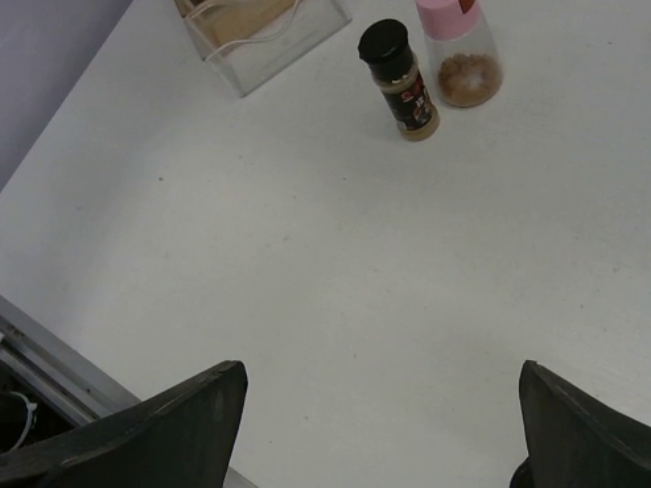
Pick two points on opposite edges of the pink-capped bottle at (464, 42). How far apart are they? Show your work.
Real span: about 5.6 cm
Edges: (428, 52), (492, 36)
Span in the image = sqrt((492 - 428)^2 + (52 - 36)^2) = 66 px
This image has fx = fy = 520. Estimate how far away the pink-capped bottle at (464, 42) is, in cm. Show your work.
Depth = focal length * real span / span in the image = 520 * 5.6 / 66 = 44.1 cm
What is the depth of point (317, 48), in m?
0.571
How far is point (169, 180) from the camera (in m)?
0.579
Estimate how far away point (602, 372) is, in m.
0.371
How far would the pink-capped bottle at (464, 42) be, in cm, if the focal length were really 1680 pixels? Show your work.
Depth = focal length * real span / span in the image = 1680 * 5.6 / 66 = 142.5 cm
